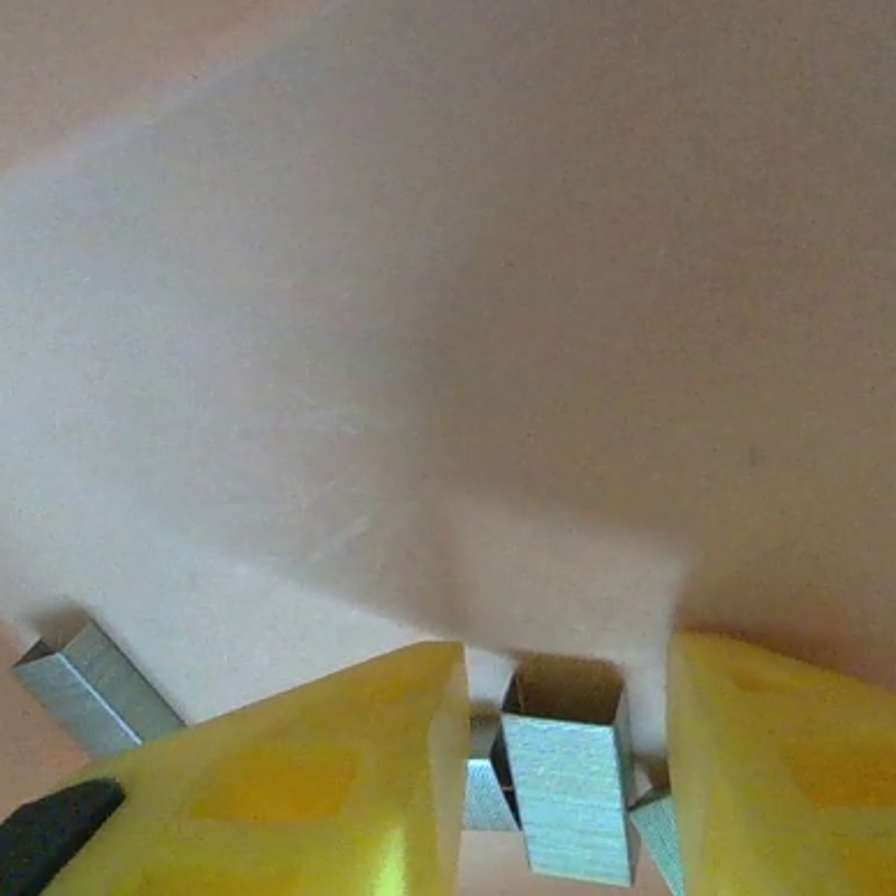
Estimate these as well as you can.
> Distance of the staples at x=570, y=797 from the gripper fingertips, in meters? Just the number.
0.018
